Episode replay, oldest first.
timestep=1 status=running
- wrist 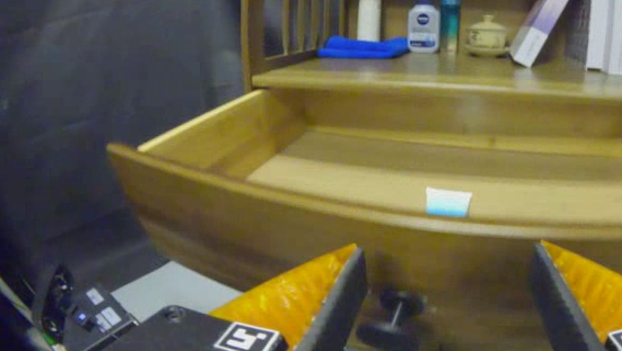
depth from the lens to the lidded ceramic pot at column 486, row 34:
20.3in
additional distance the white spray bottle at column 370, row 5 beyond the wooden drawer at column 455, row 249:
18.4in
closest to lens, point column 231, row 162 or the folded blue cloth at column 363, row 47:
point column 231, row 162
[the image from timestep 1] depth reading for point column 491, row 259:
5.7in
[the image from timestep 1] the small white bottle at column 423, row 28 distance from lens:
23.5in
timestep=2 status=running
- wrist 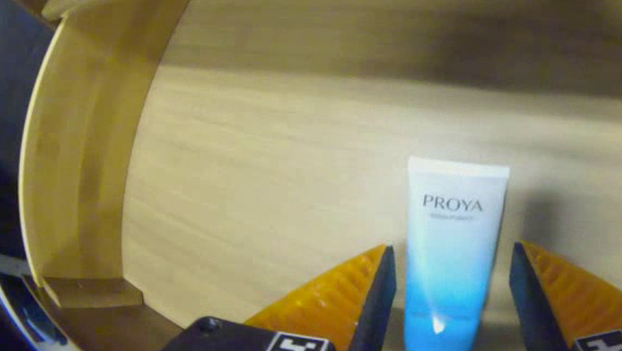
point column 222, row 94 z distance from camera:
8.8in
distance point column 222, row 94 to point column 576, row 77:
8.4in
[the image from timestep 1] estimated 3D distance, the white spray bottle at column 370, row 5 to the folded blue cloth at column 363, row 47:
5.4in
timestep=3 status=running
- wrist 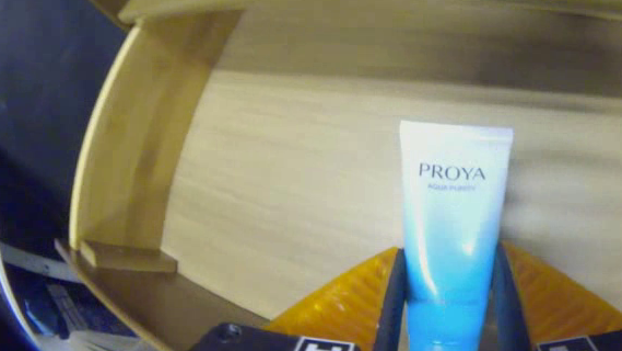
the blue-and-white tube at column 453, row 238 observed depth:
4.9in
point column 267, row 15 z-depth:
13.0in
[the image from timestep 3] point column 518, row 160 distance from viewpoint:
7.4in
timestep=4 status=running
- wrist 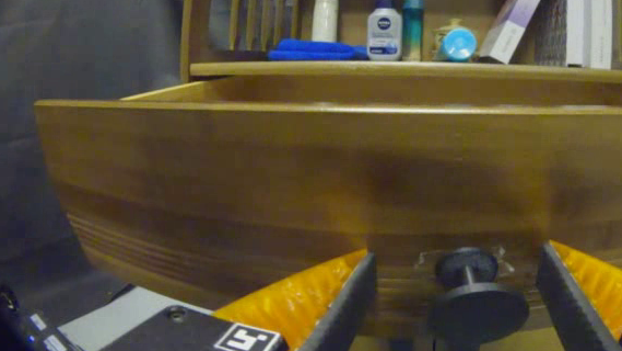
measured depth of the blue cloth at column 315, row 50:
20.5in
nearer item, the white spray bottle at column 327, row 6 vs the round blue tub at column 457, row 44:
the round blue tub
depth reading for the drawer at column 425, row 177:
5.0in
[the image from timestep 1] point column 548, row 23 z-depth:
15.2in
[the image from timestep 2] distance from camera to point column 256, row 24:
8.9in
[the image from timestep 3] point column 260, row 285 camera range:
10.1in
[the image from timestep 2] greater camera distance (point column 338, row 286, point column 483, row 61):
point column 483, row 61
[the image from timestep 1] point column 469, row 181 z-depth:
14.8in
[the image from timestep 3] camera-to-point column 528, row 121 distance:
7.5in
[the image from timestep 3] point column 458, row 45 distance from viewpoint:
8.8in
